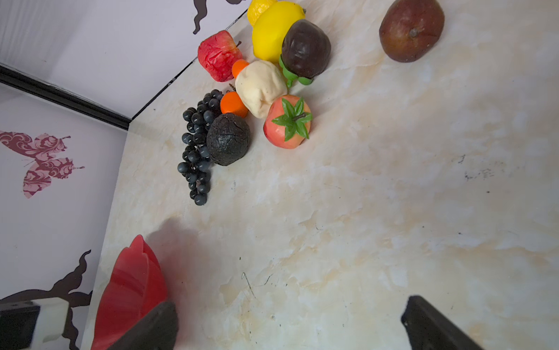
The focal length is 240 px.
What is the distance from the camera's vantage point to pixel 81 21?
565 mm

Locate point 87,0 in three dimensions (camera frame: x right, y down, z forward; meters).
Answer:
(-0.406, -0.344, 0.527)

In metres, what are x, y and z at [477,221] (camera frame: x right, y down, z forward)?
(0.148, 0.032, 0.168)

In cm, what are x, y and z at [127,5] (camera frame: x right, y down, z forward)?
(-32.7, -34.2, 53.3)

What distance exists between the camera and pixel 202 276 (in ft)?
1.18

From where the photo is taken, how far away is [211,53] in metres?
0.40

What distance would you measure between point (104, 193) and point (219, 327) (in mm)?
670

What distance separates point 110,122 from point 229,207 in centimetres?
70.2

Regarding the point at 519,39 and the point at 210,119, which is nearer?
the point at 519,39

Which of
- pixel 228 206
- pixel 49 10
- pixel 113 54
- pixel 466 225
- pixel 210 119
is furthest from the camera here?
pixel 113 54

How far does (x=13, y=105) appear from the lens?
0.67m

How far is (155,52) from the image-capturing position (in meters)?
0.63

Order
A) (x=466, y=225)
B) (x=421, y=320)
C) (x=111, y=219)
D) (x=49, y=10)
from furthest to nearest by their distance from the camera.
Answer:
(x=111, y=219)
(x=49, y=10)
(x=466, y=225)
(x=421, y=320)

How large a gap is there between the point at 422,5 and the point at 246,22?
364mm

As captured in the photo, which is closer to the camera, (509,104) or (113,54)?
(509,104)

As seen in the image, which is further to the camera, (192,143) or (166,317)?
(192,143)

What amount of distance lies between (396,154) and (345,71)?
0.403 feet

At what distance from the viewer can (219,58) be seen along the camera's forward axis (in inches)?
15.86

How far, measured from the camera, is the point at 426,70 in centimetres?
22.0

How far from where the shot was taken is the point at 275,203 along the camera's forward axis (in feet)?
1.00

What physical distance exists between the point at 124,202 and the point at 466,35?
30.17 inches

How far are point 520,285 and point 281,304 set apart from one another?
204mm

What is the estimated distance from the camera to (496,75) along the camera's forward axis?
0.598ft
